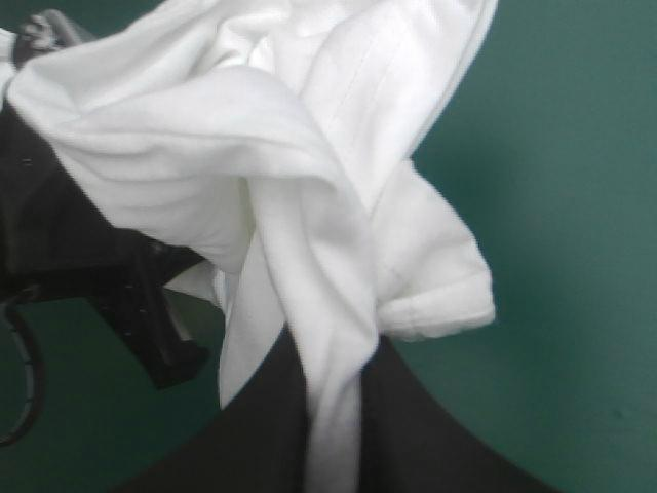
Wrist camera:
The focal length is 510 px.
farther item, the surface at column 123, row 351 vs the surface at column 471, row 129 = the surface at column 123, row 351
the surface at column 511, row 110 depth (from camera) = 0.271 meters
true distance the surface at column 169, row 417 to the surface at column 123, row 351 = 0.055 meters
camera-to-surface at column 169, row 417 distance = 0.331 meters
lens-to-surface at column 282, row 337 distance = 0.106 meters
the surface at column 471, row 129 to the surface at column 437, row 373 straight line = 0.134 meters
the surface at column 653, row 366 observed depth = 0.245 meters
